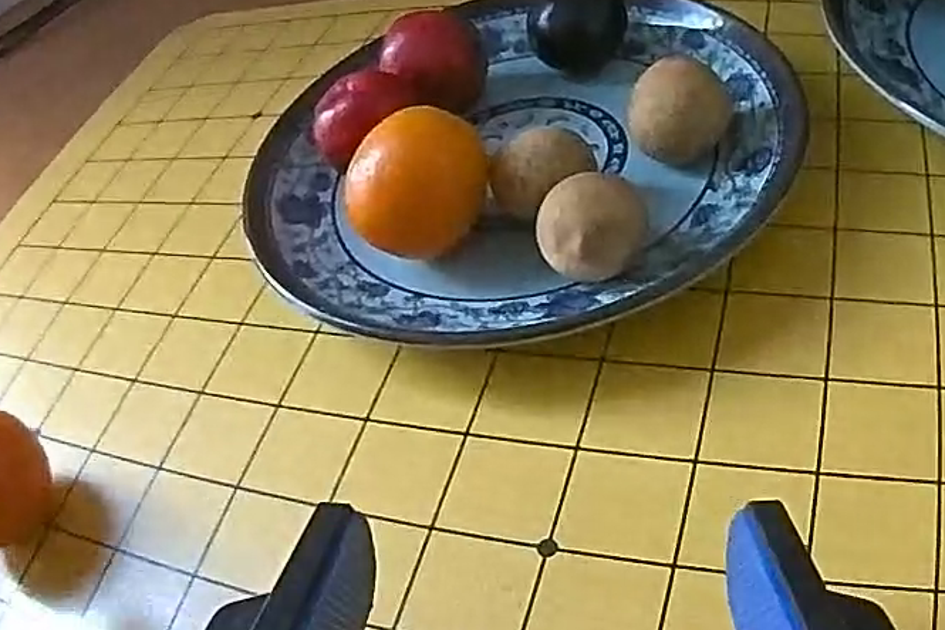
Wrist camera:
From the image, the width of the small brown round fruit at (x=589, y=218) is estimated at 2.3 cm.
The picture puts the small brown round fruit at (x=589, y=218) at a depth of 18.0 cm.
